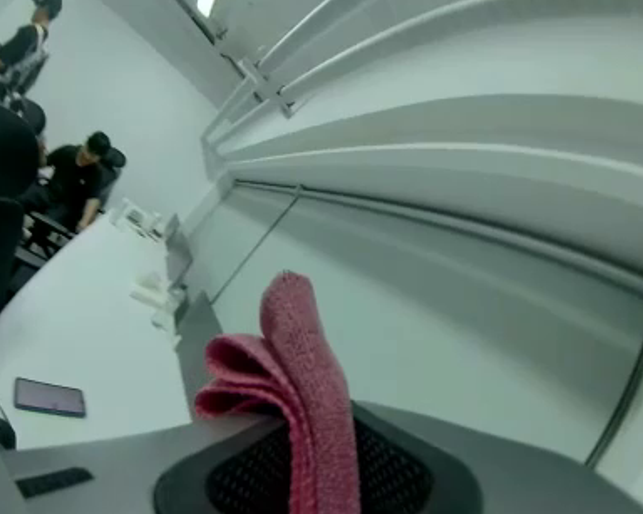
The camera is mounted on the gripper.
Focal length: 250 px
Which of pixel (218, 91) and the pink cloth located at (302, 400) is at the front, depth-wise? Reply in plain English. Comparing pixel (218, 91) and the pink cloth located at (302, 400), the smaller distance from the camera belongs to the pink cloth located at (302, 400).
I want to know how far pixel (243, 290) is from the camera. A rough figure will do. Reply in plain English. Looking through the camera, pixel (243, 290) is about 1.43 m away.
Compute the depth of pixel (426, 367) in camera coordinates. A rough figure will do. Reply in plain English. The distance between the lens and pixel (426, 367) is 0.59 m.
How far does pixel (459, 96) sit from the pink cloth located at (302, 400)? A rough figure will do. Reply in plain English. Pixel (459, 96) lies at a distance from the pink cloth located at (302, 400) of about 0.91 m.
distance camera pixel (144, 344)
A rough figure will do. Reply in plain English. Pixel (144, 344) lies at roughly 0.82 m from the camera.
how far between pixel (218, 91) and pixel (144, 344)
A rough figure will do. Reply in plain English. Going straight from pixel (218, 91) to pixel (144, 344) covers 3.82 m.
